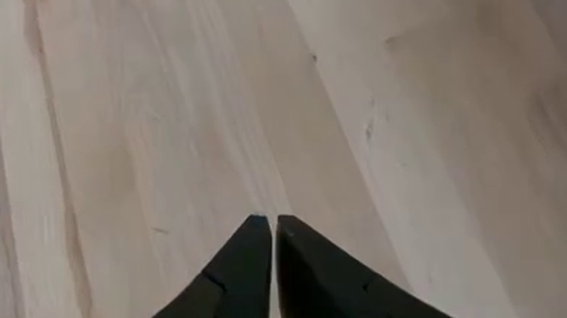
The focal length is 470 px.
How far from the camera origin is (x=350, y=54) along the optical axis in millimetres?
321

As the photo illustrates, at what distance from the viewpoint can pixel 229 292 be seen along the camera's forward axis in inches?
2.64

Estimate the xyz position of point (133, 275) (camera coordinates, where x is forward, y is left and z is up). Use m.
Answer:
(0.289, 0.096, -0.074)

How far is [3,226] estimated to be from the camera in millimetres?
305

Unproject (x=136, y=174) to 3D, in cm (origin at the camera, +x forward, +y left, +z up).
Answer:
(30.9, 10.0, -1.0)

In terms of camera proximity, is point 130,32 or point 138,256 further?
point 130,32

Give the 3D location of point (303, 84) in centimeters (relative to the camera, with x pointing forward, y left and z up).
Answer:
(31.8, -1.2, 5.0)

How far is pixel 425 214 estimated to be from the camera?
288 millimetres

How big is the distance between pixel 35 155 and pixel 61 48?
0.087 meters

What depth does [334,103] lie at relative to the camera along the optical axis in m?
0.312

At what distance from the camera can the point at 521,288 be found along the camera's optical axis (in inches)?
10.77

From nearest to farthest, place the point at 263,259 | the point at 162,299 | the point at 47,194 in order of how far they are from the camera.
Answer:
1. the point at 263,259
2. the point at 162,299
3. the point at 47,194

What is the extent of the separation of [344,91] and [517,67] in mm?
105

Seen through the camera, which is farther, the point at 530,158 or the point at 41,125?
the point at 41,125

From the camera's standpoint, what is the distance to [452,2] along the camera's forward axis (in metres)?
0.326

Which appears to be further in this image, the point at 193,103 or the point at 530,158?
the point at 193,103

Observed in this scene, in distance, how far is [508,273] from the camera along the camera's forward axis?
0.906ft

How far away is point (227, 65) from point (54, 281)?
18.7cm

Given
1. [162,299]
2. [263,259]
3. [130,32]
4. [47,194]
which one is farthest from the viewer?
[130,32]

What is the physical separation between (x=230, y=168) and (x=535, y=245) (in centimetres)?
18.1

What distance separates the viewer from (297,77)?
1.049 feet

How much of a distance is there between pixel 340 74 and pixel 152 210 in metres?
0.153

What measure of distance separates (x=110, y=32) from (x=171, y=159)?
0.385 feet
